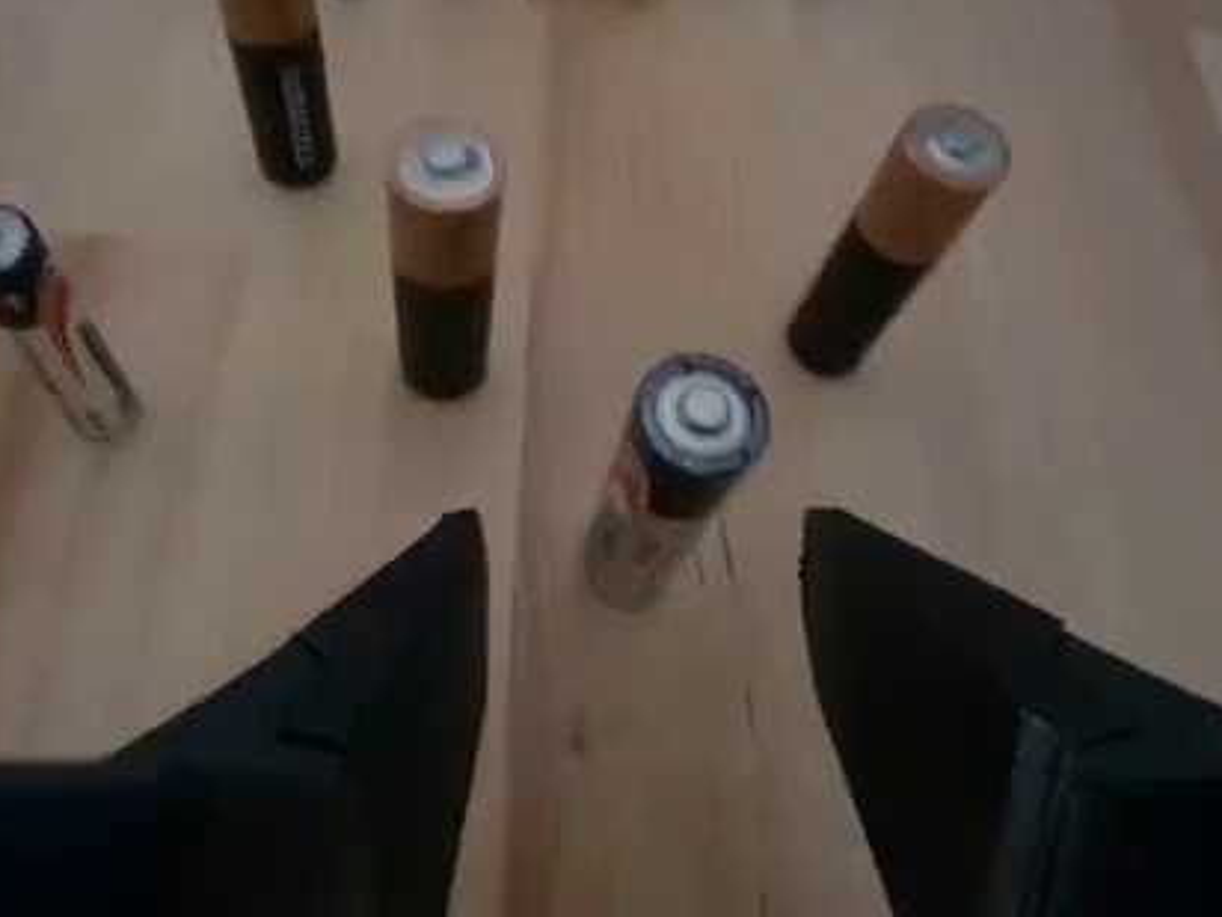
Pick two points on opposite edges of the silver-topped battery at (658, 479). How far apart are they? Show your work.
Physical span ~ 1.3 cm
Opposite edges: (611, 463), (726, 503)
Span in the image = sqrt((726 - 611)**2 + (503 - 463)**2) = 122 px
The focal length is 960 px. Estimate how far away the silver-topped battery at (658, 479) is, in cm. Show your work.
Depth = focal length * physical span / span in the image = 960 * 1.3 / 122 = 10.2 cm
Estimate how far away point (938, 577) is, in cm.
8.5
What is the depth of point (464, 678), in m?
0.088
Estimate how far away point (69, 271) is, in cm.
15.8
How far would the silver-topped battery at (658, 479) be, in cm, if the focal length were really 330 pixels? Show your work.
Depth = focal length * physical span / span in the image = 330 * 1.3 / 122 = 3.5 cm
